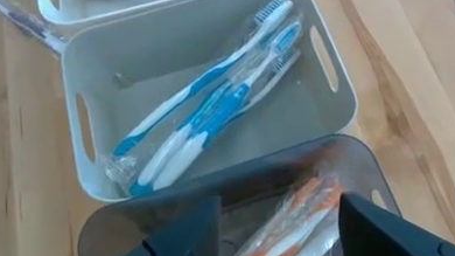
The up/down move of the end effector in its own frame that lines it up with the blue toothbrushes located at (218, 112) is 2.3 cm down.
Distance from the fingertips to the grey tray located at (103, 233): 18.0 cm.
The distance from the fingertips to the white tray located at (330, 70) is 21.1 cm.
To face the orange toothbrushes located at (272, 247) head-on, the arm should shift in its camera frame down.
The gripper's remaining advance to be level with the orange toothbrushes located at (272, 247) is 12.7 cm.
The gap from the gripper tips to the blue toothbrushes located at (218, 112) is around 19.9 cm.
